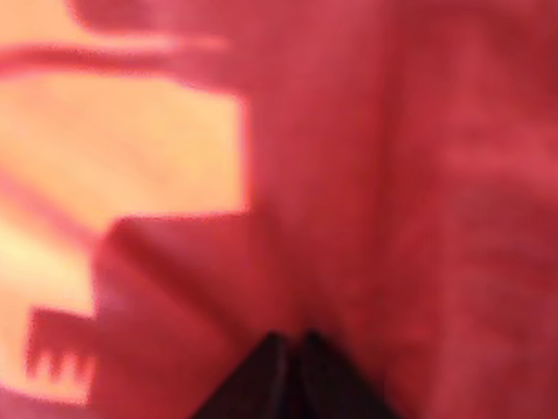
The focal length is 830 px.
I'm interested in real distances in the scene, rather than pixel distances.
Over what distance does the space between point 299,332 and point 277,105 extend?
0.036m

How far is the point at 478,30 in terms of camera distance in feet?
0.416

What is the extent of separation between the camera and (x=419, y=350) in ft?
0.415

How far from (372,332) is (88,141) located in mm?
56

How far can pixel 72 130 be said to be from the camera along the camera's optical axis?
13.9cm

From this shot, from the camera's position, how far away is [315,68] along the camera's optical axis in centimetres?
13.1

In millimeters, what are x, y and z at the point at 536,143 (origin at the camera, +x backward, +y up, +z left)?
(-126, 10, -39)

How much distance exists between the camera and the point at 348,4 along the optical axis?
0.130 m

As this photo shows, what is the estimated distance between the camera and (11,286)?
14.2cm

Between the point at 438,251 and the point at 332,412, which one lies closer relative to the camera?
the point at 332,412

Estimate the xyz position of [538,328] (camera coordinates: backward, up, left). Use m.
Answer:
(-0.124, -0.018, -0.039)

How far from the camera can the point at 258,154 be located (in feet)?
0.438

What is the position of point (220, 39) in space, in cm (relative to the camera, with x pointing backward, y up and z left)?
(-13.3, 2.8, 0.9)

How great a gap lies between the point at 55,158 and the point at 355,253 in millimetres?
53

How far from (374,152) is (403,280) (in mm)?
21

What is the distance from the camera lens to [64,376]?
0.461 feet

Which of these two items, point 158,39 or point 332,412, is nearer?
point 332,412

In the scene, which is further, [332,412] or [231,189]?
[231,189]

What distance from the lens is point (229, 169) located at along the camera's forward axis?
0.441ft

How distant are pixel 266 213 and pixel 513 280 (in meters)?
0.039
